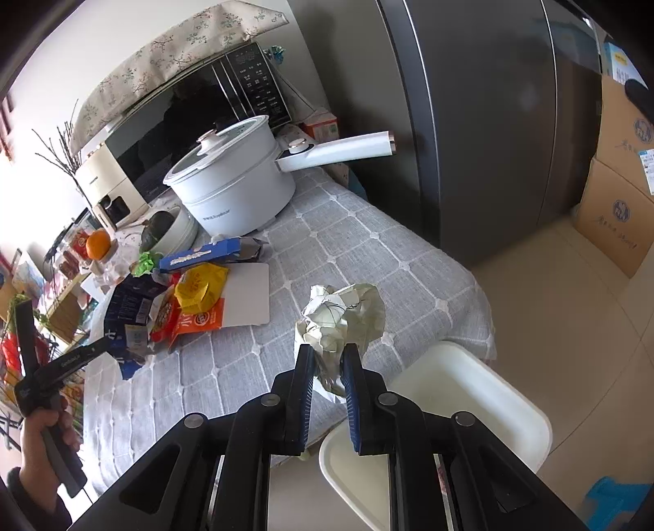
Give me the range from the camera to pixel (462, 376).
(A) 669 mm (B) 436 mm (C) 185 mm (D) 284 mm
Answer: D
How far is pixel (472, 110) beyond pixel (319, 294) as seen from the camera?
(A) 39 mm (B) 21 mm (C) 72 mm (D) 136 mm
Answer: D
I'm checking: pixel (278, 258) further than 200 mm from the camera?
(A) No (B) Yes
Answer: B
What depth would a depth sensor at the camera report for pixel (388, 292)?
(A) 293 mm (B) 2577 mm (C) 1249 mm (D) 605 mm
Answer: A
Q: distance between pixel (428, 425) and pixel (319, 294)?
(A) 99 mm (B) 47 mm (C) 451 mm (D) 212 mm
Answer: A
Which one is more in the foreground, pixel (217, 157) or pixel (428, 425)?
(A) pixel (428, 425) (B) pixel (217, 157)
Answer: A
